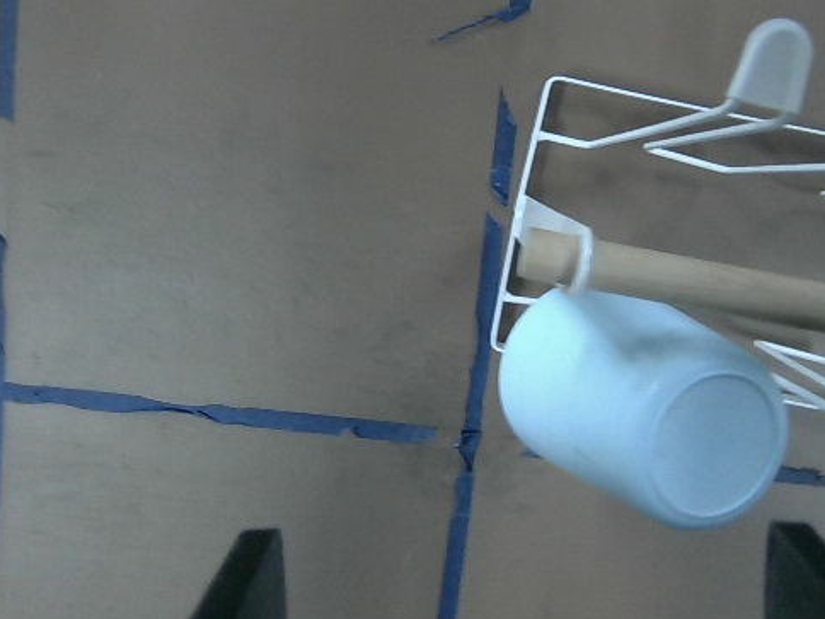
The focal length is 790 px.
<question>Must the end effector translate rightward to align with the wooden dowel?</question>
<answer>yes</answer>
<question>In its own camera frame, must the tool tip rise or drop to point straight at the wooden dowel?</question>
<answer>up</answer>
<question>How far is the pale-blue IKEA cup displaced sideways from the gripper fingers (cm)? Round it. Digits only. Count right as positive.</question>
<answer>4</answer>
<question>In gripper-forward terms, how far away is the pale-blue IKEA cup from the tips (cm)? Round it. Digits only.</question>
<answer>8</answer>
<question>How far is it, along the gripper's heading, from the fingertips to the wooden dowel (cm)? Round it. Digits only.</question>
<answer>5</answer>
